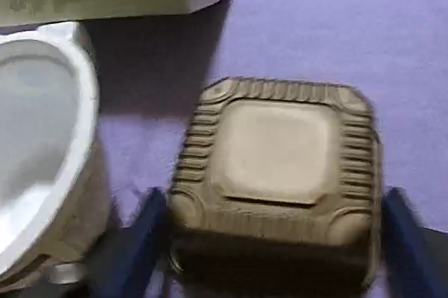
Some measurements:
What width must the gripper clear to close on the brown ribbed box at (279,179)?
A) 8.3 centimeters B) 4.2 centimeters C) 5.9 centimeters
C) 5.9 centimeters
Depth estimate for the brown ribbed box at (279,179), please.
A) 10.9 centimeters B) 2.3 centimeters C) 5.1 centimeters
A) 10.9 centimeters
